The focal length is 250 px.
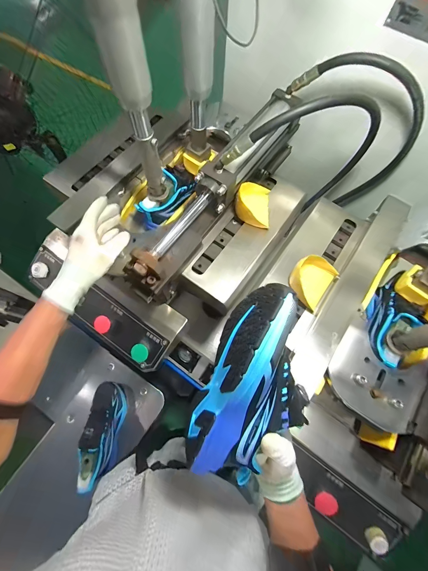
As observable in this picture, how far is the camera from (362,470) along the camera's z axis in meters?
0.49

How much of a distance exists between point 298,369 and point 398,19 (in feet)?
2.10

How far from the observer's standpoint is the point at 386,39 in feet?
1.69

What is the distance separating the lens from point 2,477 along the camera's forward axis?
698mm

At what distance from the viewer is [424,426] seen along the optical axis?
1.338 feet

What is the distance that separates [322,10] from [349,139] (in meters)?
0.25

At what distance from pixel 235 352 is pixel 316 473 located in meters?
0.41

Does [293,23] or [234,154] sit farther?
[293,23]

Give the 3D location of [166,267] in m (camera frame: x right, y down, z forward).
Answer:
(-0.092, -0.035, 0.489)

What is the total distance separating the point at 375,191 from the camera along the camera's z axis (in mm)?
721

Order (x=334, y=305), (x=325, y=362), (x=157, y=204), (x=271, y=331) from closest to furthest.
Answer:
(x=271, y=331) → (x=325, y=362) → (x=334, y=305) → (x=157, y=204)

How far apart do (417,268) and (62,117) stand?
106.0 centimetres

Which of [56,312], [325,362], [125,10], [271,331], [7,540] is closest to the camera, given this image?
[271,331]

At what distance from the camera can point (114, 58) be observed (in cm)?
31.4

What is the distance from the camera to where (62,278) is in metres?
0.38

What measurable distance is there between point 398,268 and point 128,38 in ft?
2.09

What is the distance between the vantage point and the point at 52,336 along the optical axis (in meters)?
0.38

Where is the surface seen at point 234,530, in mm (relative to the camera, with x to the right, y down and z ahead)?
(27, 315, 325)

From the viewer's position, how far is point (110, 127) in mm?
658

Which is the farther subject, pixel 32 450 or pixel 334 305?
pixel 32 450

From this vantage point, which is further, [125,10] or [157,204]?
[157,204]

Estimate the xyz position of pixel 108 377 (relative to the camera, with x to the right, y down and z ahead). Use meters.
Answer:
(-0.331, 0.288, 0.788)

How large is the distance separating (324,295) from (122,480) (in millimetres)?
547
